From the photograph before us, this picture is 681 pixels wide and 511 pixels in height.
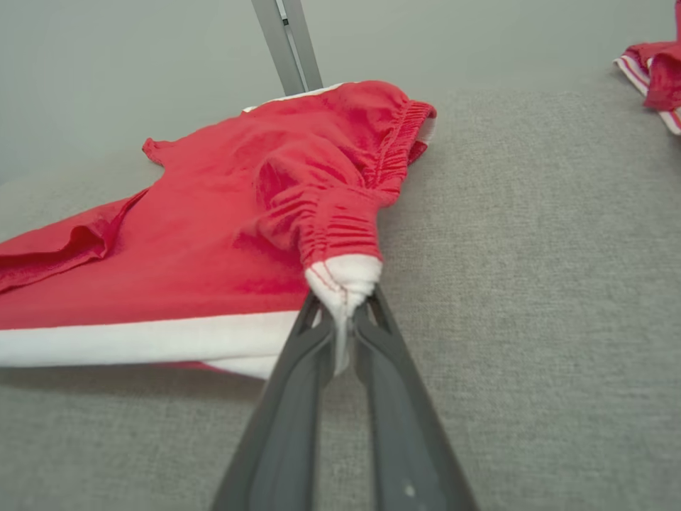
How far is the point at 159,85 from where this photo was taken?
695 mm

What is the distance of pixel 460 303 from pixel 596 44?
652mm

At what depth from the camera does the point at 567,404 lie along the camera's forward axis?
0.407 feet

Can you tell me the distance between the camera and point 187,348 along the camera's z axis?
0.431 feet

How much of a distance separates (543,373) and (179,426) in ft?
0.493

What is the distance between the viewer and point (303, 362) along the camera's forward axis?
7.2 cm

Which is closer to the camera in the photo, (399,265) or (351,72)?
(399,265)

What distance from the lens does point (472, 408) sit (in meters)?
0.130

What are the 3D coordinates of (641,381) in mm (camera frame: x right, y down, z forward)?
(106, 44, 123)

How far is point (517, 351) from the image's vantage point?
0.457ft

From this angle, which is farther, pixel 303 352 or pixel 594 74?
pixel 594 74

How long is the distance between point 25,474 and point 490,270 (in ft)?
0.787

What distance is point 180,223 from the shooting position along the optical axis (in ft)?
0.759

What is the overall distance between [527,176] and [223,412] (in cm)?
20.2

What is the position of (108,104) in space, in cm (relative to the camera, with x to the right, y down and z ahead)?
(-50.5, -32.8, 73.9)

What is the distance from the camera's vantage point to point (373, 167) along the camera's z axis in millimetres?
190

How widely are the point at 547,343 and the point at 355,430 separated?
82mm

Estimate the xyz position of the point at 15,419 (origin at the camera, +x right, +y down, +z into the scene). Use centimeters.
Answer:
(-17.2, 8.7, 17.5)

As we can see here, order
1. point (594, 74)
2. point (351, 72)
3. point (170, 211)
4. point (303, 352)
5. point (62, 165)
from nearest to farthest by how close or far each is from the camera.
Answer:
point (303, 352), point (170, 211), point (594, 74), point (62, 165), point (351, 72)

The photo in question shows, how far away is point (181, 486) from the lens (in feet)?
0.447

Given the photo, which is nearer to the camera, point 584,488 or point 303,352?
point 303,352

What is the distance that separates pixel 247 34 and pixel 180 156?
0.421 m

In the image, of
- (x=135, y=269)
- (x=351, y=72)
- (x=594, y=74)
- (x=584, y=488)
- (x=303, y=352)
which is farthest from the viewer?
(x=351, y=72)
